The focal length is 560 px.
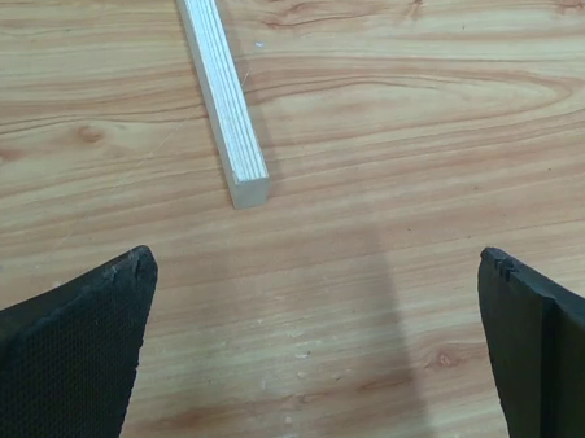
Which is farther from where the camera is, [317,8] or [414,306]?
[317,8]

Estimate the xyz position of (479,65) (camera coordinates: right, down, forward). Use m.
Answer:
(0.091, -0.075, 0.262)

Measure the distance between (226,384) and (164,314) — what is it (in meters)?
0.03

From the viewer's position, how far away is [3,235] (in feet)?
0.67

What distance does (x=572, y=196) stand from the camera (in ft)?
0.78

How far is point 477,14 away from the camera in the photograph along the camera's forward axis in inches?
10.84

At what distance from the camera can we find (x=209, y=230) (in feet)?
0.70

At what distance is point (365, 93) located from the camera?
0.25 m

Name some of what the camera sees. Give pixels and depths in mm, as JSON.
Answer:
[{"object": "floor", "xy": [340, 103], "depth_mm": 243}]

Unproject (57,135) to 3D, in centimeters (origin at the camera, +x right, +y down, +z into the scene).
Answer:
(-8.9, -3.2, 22.0)

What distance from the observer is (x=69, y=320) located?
4.17 inches

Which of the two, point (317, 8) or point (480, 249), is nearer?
point (480, 249)

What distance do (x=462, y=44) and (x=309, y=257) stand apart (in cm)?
13.7

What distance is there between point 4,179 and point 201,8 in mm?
99

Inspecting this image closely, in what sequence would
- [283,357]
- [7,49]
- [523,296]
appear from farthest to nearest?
[7,49] > [283,357] > [523,296]

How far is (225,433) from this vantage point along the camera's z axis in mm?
186

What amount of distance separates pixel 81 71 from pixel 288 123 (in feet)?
0.28

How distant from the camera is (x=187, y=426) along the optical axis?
186 millimetres
